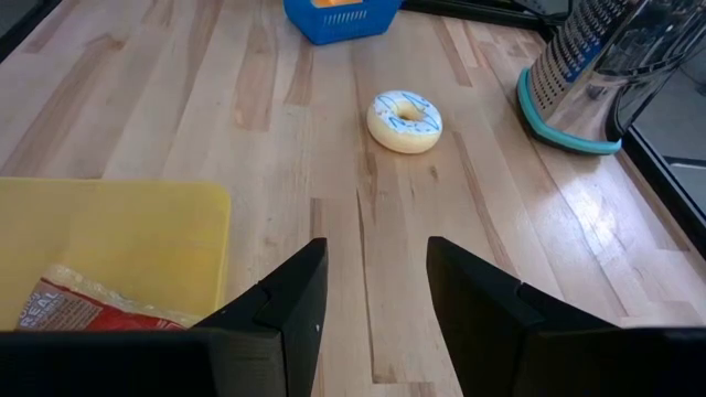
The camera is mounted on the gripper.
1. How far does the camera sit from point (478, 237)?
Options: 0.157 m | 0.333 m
0.333 m
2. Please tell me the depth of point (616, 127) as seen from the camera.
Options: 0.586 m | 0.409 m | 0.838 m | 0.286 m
0.409 m
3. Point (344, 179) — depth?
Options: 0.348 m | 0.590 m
0.348 m
